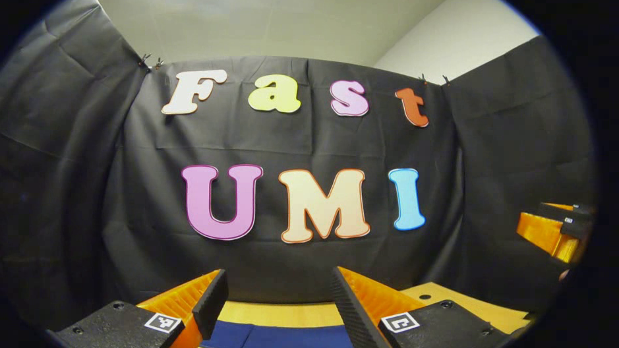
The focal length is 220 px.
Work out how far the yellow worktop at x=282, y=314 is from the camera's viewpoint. 0.621 m
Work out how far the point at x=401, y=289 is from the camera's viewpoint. 0.813 m
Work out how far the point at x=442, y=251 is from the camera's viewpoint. 0.875 m
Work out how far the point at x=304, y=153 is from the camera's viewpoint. 0.814 m
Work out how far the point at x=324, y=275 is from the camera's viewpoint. 0.751 m
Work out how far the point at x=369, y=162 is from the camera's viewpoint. 0.859 m
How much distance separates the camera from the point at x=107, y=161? 0.615 m
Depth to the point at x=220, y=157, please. 0.755 m
